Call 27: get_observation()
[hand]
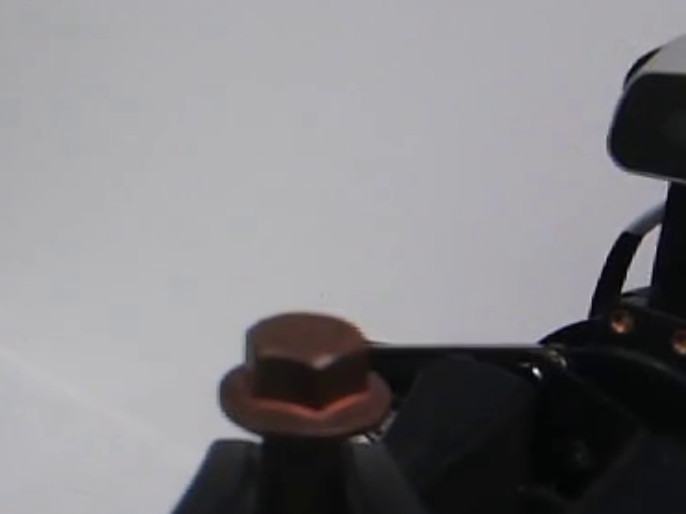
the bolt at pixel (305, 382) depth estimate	0.103 m
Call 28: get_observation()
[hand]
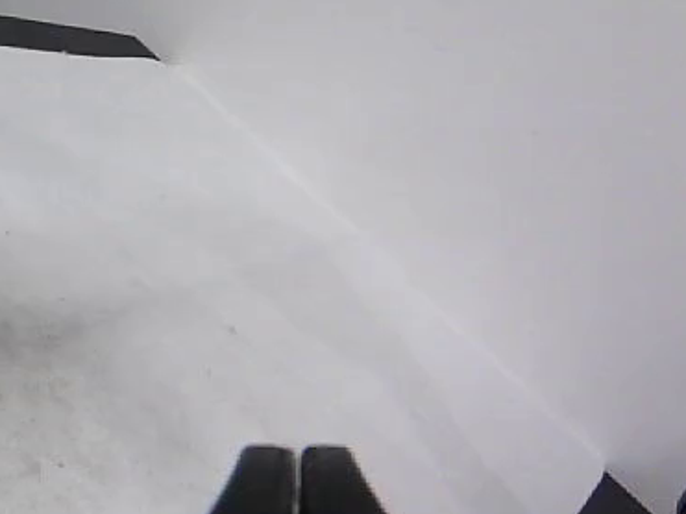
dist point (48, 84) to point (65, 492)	0.471 m
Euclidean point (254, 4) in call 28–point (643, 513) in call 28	0.564 m
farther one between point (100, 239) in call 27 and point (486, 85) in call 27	Point (100, 239) in call 27
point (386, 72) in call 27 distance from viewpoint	0.593 m
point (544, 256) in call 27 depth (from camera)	0.583 m
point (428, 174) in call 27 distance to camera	0.597 m
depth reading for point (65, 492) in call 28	0.427 m
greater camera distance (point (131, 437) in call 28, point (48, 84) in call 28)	Point (48, 84) in call 28
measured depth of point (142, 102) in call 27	0.651 m
